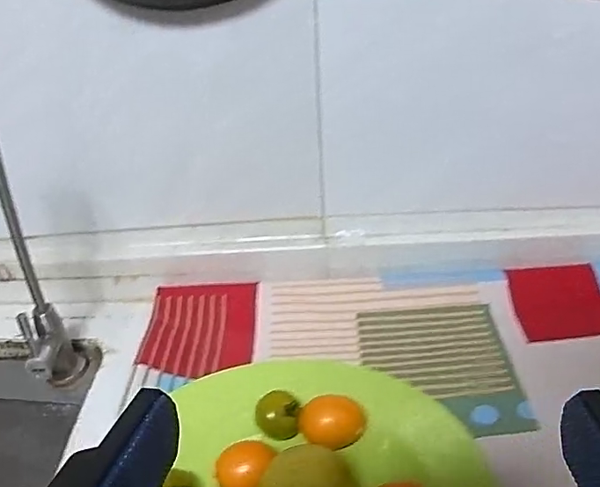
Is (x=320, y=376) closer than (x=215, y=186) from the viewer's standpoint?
Yes

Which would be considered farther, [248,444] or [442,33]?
[442,33]

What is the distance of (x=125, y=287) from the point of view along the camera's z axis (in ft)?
1.529

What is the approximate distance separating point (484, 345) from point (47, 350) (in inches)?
13.04

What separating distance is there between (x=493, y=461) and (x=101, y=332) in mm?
324

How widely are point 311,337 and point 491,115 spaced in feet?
0.737

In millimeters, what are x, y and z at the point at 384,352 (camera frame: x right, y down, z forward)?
(60, 80, 385)

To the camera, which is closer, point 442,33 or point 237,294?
point 442,33

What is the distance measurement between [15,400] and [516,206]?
17.94 inches

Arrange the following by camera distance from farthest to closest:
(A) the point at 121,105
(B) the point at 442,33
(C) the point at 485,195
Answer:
1. (C) the point at 485,195
2. (A) the point at 121,105
3. (B) the point at 442,33

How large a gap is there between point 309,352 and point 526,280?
0.194 m

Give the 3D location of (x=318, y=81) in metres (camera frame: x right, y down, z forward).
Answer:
(0.012, -0.122, 0.394)

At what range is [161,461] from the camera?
0.104 meters

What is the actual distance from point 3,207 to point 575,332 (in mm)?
437

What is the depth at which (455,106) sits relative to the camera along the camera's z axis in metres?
0.400

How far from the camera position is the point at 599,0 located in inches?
13.73

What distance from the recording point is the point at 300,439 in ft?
1.018

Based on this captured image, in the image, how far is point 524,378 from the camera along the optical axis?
347 mm

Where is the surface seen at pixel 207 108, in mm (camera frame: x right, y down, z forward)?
(-73, -104, 406)

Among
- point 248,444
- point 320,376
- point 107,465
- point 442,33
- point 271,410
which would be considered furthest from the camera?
point 442,33

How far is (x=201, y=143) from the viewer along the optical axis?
42.0 cm

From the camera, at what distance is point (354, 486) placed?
0.245 m

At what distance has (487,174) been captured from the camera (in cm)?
42.7
